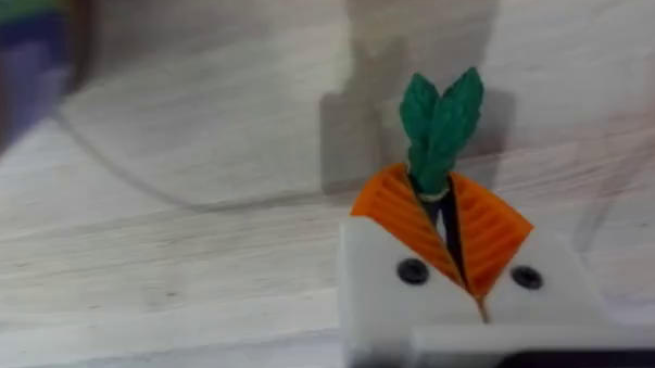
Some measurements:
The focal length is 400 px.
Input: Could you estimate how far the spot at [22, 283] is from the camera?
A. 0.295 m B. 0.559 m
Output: A
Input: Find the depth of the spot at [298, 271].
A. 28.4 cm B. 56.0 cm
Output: A
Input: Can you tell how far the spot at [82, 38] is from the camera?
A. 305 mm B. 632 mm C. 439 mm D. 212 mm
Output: D
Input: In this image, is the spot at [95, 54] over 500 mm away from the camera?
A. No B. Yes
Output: A
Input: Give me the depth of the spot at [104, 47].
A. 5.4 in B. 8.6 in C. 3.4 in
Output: B
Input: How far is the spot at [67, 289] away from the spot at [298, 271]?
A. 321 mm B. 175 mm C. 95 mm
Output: B
